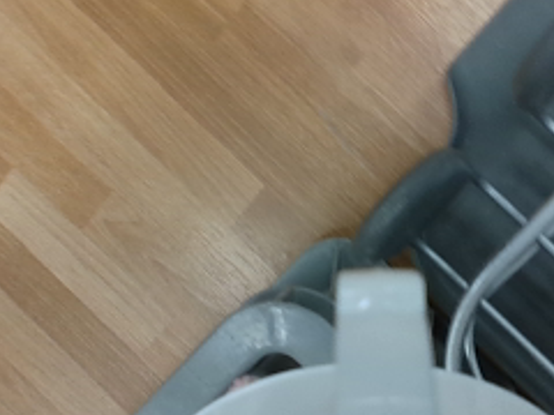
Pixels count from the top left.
Between the surface at 21,56 and the surface at 536,254, the greater distance from the camera belongs to the surface at 21,56.
The depth of the surface at 98,413 is 362 millimetres.
The distance between the lens and the surface at 391,100 is 303 millimetres.
The actual distance between the surface at 153,51 and the surface at 536,254 is close to 190 millimetres.
The estimated depth of the surface at 49,376 from the camera is 366 millimetres.
Measured in 3D, the distance from the surface at 391,100 to the surface at 49,376 is 221 millimetres.
The direct distance between the surface at 98,413 and the surface at 370,192 works out to 180 millimetres.
